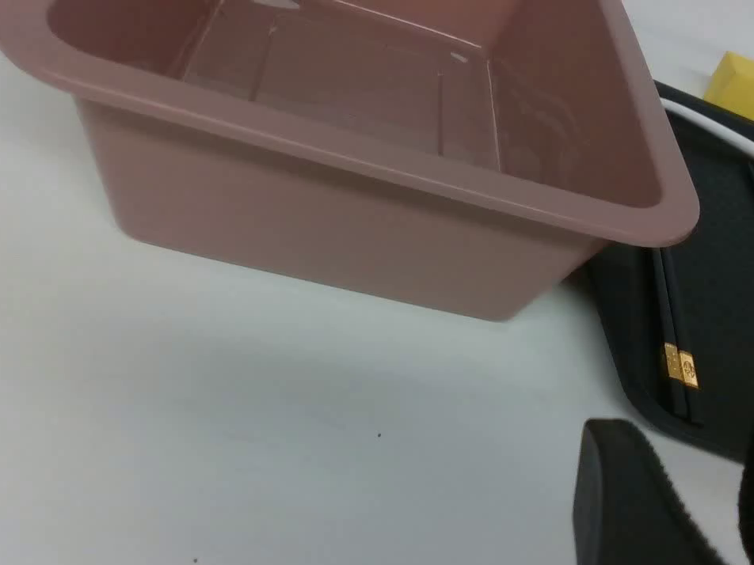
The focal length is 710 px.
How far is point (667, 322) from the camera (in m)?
0.328
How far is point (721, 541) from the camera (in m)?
0.268
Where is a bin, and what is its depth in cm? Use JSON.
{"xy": [350, 222], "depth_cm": 25.1}
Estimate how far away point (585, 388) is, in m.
0.301
